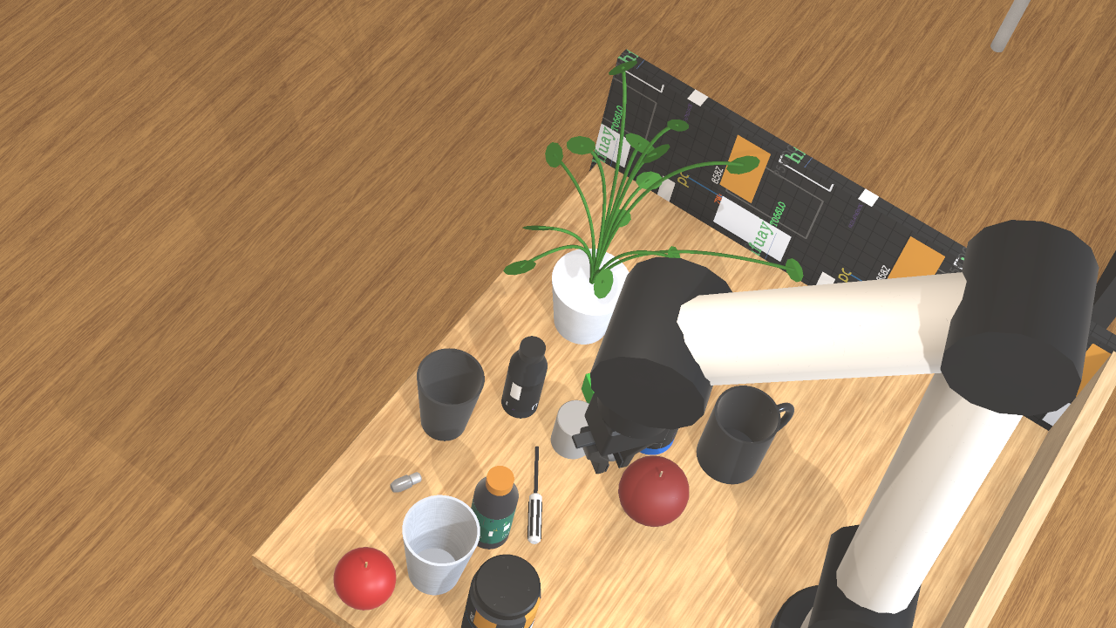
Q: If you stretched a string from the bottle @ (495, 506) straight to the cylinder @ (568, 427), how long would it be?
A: 16 centimetres
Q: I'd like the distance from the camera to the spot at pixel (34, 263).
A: 263 centimetres
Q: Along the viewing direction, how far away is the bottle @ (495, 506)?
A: 172 centimetres
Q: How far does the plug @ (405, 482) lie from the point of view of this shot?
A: 181 centimetres
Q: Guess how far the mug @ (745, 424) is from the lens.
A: 191 centimetres
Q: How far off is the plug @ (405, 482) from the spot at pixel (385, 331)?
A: 87 centimetres
